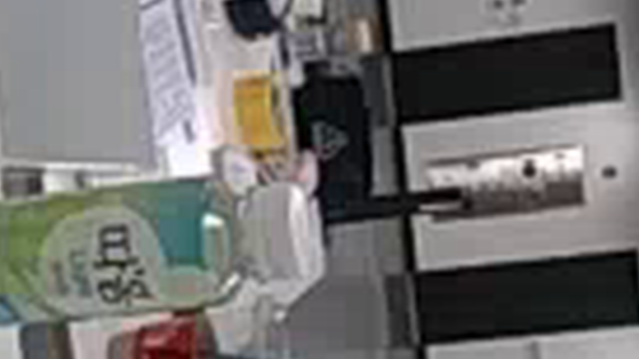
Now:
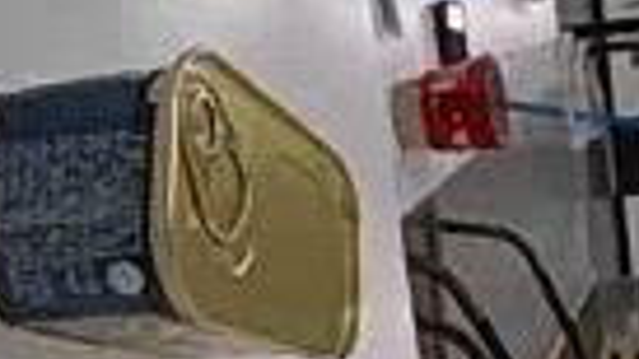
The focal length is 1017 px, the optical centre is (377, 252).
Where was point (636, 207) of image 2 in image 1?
[437, 356]
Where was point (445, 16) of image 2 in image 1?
hidden
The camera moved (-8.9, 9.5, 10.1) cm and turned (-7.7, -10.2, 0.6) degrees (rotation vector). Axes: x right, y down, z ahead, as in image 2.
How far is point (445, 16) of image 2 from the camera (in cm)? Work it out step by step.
Match in image 1: hidden, so can't triangulate
Depth ~ 104.8 cm
